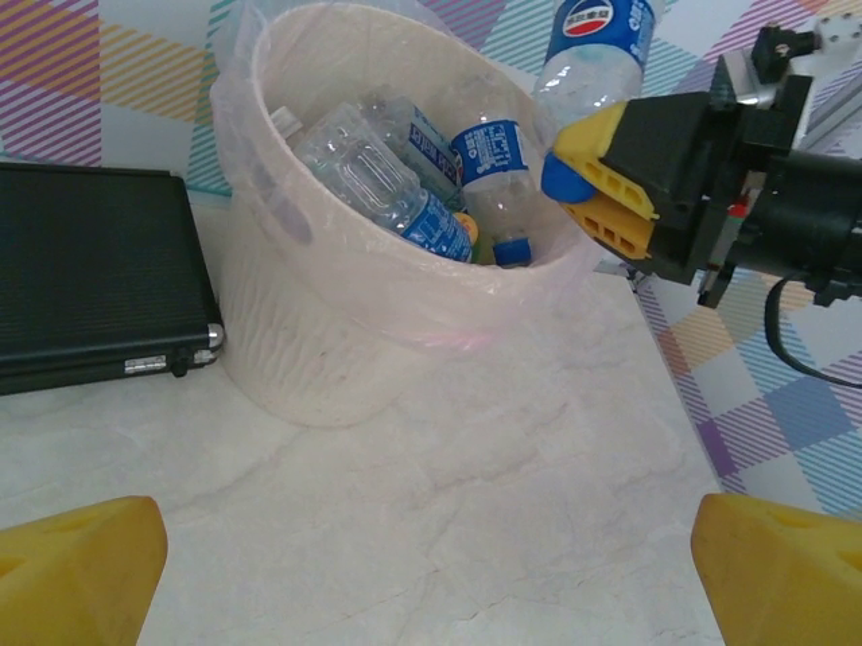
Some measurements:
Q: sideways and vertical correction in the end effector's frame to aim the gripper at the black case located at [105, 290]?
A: left 10.6 inches and down 3.8 inches
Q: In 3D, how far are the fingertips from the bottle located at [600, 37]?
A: around 11.3 inches
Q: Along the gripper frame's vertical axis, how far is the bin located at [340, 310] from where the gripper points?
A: down 2.8 inches
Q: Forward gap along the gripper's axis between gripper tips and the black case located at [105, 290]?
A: around 13.6 inches
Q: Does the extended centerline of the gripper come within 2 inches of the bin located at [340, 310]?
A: nope
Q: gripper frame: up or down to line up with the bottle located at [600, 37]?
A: up
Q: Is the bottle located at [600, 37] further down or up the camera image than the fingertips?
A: up
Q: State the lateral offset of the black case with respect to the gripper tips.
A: left 10.6 inches
